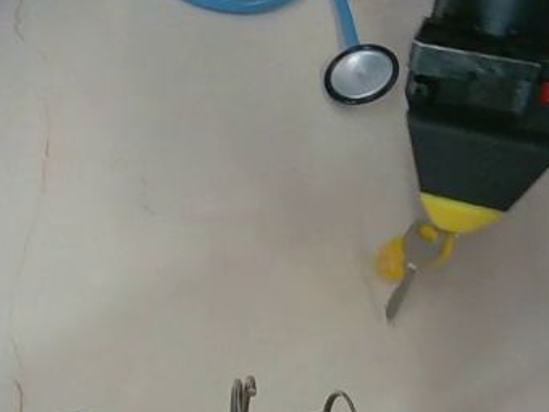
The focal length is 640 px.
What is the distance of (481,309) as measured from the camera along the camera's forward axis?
1.152ft

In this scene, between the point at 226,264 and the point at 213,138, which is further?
the point at 213,138

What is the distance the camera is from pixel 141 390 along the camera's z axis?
0.265 m

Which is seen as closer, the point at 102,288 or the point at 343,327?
the point at 102,288

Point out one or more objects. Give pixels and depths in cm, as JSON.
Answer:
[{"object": "blue-tubed stethoscope", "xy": [360, 75], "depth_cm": 40.3}]

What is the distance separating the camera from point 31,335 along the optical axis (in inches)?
10.33

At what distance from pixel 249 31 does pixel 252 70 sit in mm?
34

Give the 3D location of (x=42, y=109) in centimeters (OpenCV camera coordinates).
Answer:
(-12.2, -5.1, 33.0)

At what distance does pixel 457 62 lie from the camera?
229 mm

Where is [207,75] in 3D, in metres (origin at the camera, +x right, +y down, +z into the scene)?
(-0.040, -0.077, 0.381)

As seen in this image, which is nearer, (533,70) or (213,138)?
(533,70)

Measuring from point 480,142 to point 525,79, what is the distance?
0.096 feet

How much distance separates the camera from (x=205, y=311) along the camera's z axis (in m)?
0.296

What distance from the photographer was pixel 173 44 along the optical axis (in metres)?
0.387

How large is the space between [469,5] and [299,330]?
16.0 centimetres

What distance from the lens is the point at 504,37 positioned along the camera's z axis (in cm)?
23.2

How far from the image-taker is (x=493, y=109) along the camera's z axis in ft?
0.777

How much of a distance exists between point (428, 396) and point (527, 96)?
0.154m
